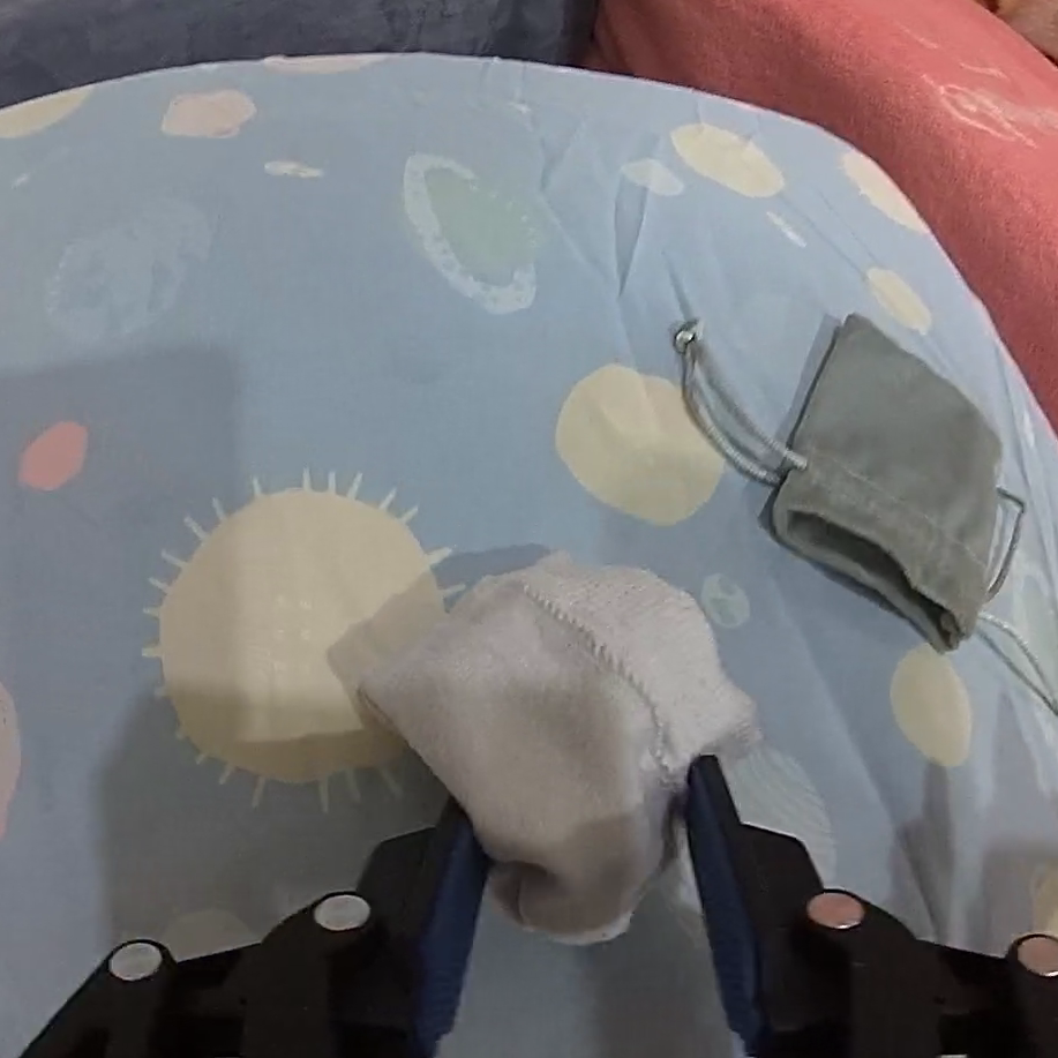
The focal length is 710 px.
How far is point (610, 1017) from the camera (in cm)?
12.5
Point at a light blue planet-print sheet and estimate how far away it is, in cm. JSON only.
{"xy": [121, 534], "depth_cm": 12.9}
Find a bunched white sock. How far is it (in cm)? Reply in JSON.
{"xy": [562, 719], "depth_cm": 11.1}
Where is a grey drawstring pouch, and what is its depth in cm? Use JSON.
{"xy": [895, 488], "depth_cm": 18.3}
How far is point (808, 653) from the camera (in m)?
0.170
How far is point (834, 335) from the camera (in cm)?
21.3
